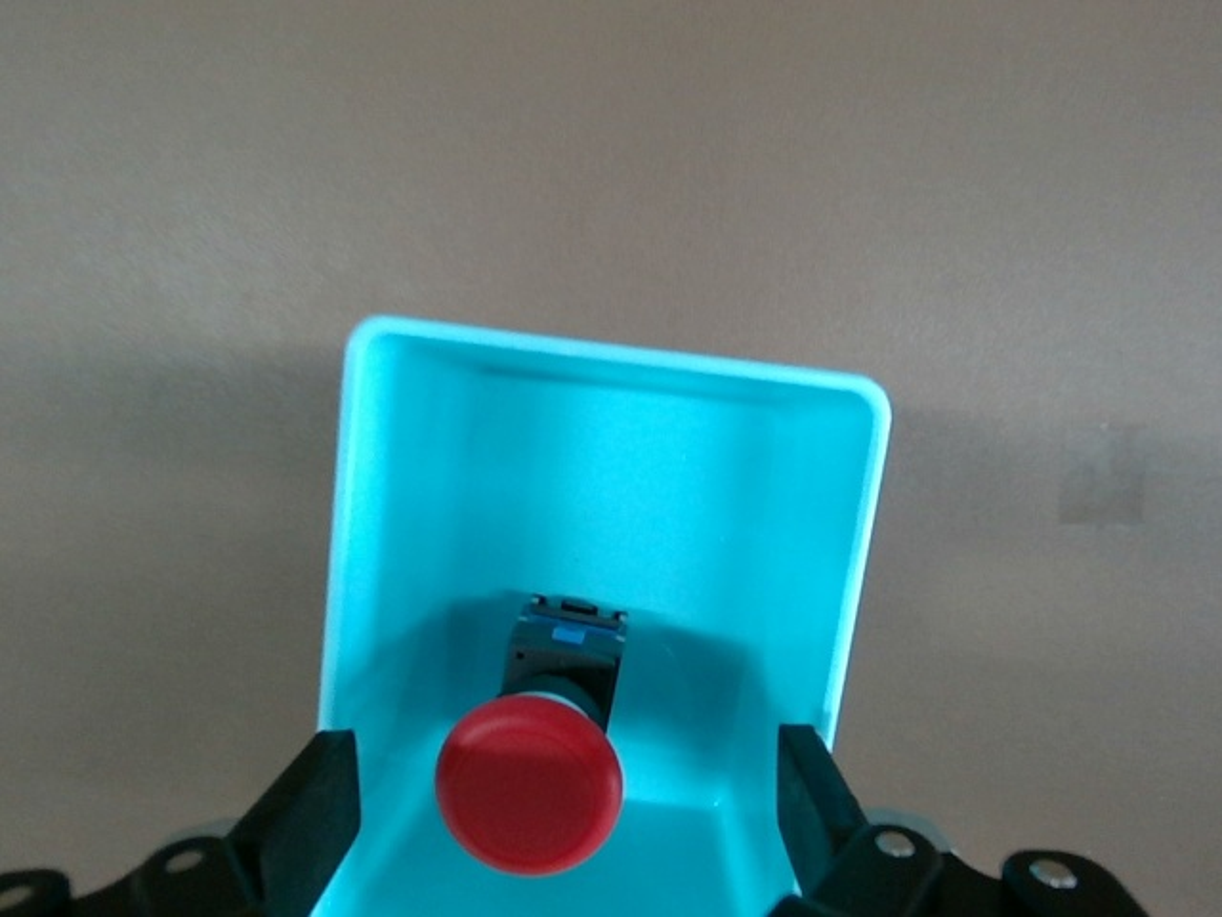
how far away is the red button from the camera in this shot
A. 30.1 centimeters
B. 14.5 centimeters
B
The red button — how wide is it in reality?
A. 3.7 centimeters
B. 6.0 centimeters
A
